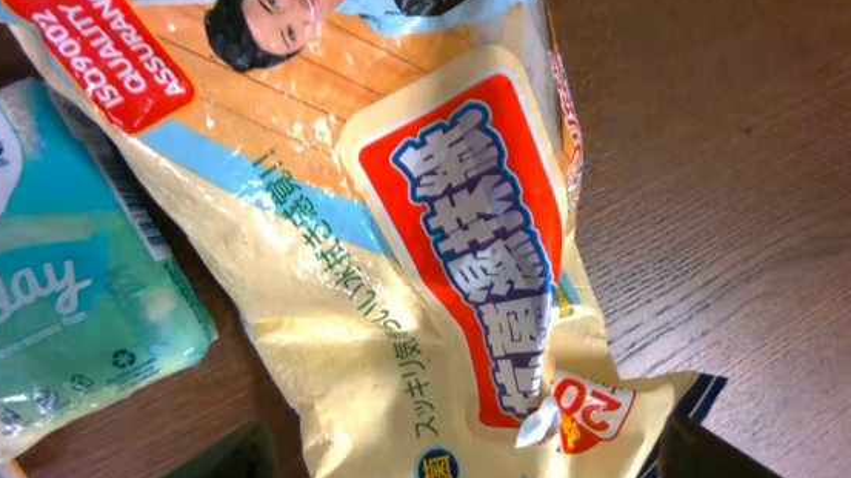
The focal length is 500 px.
To line the gripper up with the packet at (351, 146), it needs to move 0.027 m left.
In the camera picture, the jaws need to travel toward the packet at (351, 146) by going up.
